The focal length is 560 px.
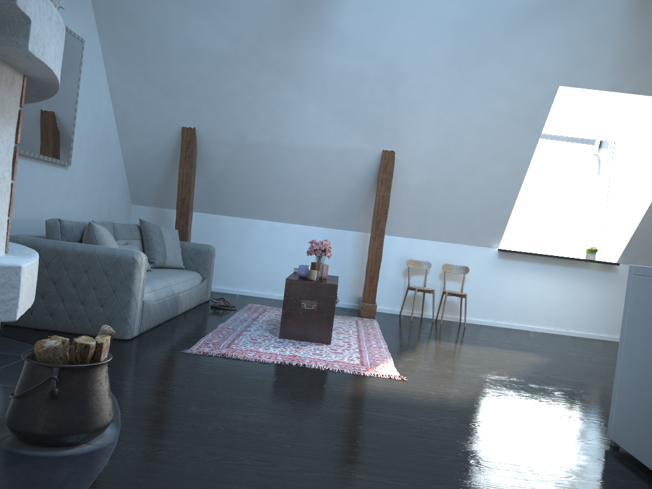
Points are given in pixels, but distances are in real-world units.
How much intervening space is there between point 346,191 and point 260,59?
5.89 ft

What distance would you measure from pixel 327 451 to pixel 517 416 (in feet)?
4.51

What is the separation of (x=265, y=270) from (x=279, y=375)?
3.64m

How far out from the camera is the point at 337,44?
5437mm

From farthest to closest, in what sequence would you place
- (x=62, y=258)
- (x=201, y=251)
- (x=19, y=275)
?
(x=201, y=251), (x=62, y=258), (x=19, y=275)

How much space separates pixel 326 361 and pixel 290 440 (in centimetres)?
155

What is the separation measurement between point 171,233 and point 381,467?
413 cm

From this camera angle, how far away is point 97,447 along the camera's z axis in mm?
2116

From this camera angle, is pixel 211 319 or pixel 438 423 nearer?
pixel 438 423

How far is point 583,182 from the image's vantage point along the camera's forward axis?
2232cm

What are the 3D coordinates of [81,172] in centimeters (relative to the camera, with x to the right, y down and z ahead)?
(-243, -72, 562)

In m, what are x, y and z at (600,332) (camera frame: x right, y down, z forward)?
(3.36, 1.07, 6.91)

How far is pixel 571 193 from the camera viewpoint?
22363mm

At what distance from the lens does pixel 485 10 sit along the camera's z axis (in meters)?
5.10

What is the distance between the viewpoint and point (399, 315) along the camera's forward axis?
6842 millimetres

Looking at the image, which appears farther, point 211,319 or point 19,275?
point 211,319

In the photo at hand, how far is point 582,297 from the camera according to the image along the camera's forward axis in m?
6.91

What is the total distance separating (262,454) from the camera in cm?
222

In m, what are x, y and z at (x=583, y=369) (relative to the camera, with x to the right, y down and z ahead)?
(2.20, 1.07, 4.82)

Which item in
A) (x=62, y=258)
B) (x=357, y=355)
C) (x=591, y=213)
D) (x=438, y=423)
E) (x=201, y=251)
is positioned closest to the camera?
(x=438, y=423)

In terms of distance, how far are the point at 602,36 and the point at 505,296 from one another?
312cm

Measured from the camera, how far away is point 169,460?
207 centimetres

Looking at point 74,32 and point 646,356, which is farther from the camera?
point 74,32
